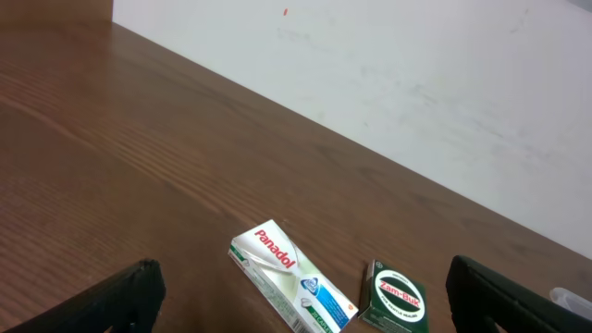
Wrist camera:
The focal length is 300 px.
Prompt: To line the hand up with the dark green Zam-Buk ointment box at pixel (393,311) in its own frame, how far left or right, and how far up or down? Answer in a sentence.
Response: The sideways and vertical offset from the gripper's axis to the dark green Zam-Buk ointment box at pixel (393,311) is 3.5in to the right and 6.8in down.

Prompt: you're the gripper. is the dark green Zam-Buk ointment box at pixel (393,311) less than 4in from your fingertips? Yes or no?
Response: No.

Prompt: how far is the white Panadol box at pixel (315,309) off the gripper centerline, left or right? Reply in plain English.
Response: Roughly 0.6in to the right for the white Panadol box at pixel (315,309).

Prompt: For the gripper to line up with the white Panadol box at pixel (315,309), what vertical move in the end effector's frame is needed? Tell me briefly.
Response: 5.5in down relative to the gripper axis.

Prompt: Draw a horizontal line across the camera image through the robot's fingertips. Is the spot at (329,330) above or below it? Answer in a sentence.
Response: In the camera image, the spot at (329,330) is below the robot's fingertips.

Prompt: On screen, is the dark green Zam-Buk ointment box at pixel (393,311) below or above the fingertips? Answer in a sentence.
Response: In the image, the dark green Zam-Buk ointment box at pixel (393,311) is below the fingertips.

